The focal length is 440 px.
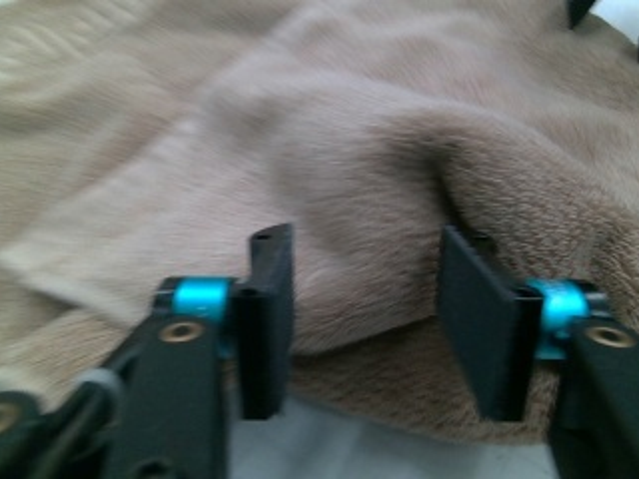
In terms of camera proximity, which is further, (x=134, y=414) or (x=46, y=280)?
(x=46, y=280)

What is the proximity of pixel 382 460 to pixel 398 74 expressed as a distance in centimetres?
18.2

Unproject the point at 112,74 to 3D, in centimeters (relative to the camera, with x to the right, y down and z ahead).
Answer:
(-12.4, -9.9, 26.2)

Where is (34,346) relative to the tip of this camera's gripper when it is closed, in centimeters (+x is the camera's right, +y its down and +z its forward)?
(-10.9, 2.9, 3.6)

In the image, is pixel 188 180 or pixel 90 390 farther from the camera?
pixel 188 180

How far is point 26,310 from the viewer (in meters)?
0.169

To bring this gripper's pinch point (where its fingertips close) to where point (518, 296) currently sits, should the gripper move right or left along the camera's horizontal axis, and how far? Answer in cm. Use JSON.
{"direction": "right", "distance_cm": 2.3}

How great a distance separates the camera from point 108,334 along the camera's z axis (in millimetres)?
150

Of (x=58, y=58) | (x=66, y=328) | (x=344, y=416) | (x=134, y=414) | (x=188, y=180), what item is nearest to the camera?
(x=134, y=414)

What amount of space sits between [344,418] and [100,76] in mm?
243

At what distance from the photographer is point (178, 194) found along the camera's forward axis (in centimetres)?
19.1

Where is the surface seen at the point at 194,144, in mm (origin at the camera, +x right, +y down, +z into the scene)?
(-61, -46, 211)

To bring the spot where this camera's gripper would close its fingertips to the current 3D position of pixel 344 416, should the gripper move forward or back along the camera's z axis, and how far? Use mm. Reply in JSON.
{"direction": "forward", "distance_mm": 20}

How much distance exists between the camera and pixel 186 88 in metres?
0.252

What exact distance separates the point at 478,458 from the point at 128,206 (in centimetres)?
16.9

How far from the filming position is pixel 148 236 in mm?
177

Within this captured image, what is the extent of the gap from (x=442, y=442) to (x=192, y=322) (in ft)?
0.281

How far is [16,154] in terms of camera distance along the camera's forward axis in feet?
0.728

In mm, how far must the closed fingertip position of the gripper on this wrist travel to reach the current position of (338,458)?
65

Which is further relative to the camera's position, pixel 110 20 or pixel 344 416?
pixel 110 20

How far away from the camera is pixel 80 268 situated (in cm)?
17.2

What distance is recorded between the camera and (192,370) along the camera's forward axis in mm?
62

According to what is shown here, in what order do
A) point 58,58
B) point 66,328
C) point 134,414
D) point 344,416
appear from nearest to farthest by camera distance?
point 134,414 < point 344,416 < point 66,328 < point 58,58

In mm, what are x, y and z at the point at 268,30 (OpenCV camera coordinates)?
(-33, -135, 279)

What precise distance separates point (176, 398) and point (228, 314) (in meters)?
0.024

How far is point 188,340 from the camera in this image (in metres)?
0.069

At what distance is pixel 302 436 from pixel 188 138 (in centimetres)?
14.9
